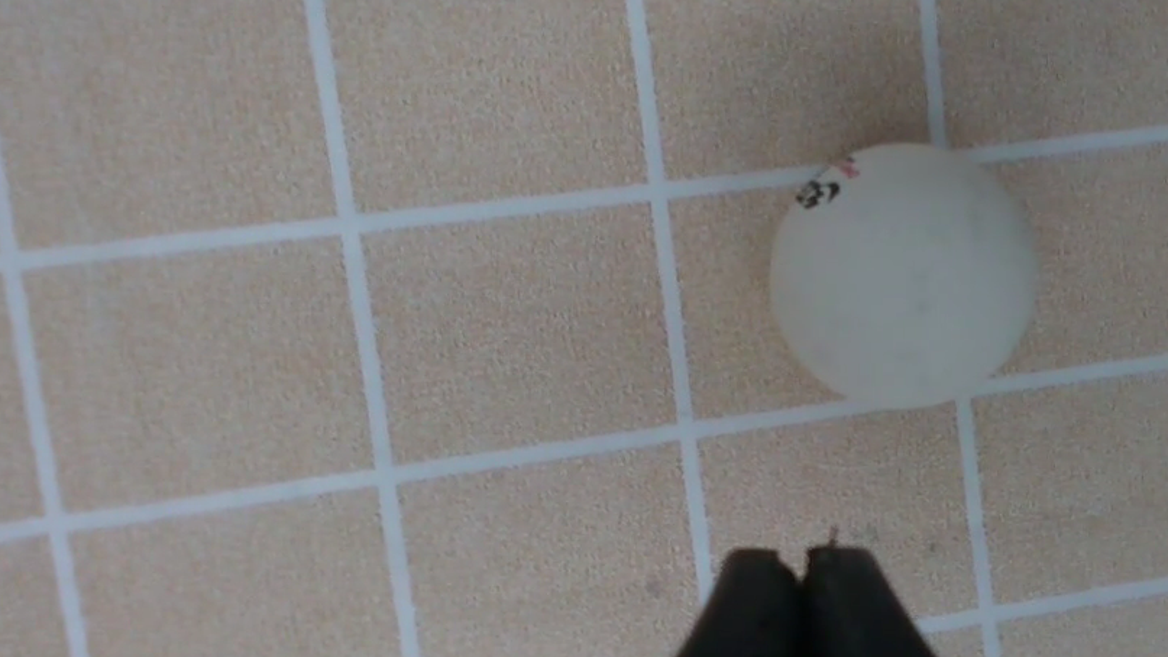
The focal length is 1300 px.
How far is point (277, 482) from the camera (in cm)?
19.9
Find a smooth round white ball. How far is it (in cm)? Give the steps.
Position in the image: (905, 252)
Edges: (770, 275), (1037, 275)
Apparent size = 1037 − 770 = 267 px
True size ≈ 3.8 cm
Distance from the camera = focal length × true size / apparent size = 1300 × 3.8 / 267 = 18.5 cm
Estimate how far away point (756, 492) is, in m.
0.213
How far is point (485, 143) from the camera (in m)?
0.201
